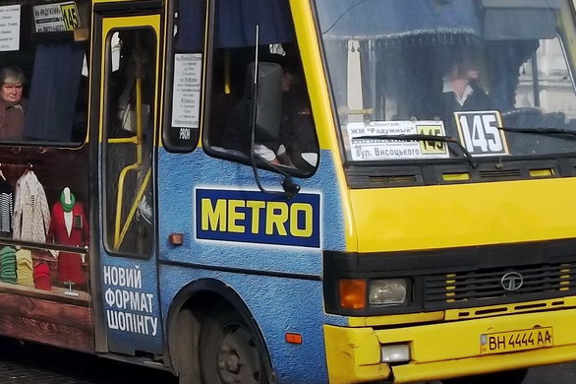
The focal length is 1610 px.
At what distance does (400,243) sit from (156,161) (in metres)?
1.76

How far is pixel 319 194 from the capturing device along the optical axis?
316 inches

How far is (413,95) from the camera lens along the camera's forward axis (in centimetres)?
827

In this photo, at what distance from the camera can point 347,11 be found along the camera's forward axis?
8302 millimetres

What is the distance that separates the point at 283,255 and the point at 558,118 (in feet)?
5.62

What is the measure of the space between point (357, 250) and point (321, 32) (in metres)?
1.15

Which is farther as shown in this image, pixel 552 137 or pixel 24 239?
pixel 24 239

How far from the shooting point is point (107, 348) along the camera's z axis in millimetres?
9691

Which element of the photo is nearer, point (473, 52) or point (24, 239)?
point (473, 52)

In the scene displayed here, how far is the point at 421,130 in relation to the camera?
822 cm

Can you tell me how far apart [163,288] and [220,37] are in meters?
1.46

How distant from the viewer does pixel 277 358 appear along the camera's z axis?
8.29 m

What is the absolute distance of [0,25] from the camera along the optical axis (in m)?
10.6

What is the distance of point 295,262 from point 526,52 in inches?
69.2

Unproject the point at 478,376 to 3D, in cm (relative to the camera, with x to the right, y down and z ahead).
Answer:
(111, 107, 958)

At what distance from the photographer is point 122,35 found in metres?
9.49

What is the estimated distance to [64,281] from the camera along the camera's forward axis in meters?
9.89

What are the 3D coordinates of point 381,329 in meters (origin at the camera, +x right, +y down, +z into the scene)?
(0.46, 0.67, 7.97)

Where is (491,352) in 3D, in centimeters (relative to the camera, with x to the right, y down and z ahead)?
(102, 80, 826)

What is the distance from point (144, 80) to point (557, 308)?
2.66 m
